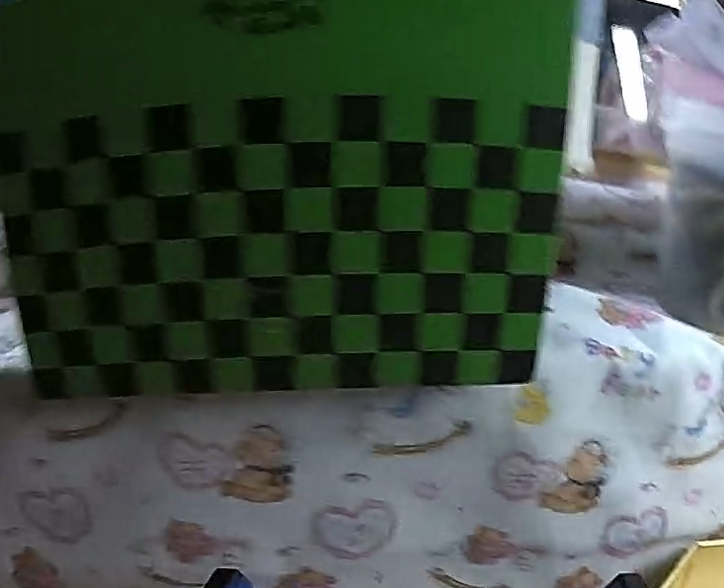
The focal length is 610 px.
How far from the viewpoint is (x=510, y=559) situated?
0.250 meters

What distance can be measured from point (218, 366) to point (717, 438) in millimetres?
216

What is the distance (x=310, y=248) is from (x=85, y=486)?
0.141 meters

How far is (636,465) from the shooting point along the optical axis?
236 millimetres

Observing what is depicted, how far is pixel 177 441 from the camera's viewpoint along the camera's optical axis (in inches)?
8.61

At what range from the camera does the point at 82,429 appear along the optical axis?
0.215 m

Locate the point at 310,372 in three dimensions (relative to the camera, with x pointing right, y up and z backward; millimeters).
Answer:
(-16, -25, -191)

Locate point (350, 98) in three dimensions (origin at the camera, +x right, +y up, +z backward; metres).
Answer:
(-0.004, 0.054, -0.161)

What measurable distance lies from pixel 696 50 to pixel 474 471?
36.1 centimetres

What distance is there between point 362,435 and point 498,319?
7.2cm

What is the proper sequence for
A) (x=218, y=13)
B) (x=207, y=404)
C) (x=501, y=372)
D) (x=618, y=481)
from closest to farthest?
(x=218, y=13)
(x=501, y=372)
(x=207, y=404)
(x=618, y=481)

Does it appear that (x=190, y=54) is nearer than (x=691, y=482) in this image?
Yes

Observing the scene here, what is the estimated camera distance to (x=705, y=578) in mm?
254

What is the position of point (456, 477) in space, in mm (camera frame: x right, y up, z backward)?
(38, -73, -233)

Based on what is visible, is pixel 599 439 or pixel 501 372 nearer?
pixel 501 372

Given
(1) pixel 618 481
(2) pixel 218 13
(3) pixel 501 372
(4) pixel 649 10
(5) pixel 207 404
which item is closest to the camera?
(2) pixel 218 13

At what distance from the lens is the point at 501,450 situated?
0.228 m

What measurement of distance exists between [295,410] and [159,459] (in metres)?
0.059

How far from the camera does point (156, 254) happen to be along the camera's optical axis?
0.173 metres

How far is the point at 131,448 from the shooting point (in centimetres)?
21.9

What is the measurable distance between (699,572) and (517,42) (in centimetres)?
26.6

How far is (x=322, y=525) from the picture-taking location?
9.32 inches

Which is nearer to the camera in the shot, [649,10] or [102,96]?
[102,96]
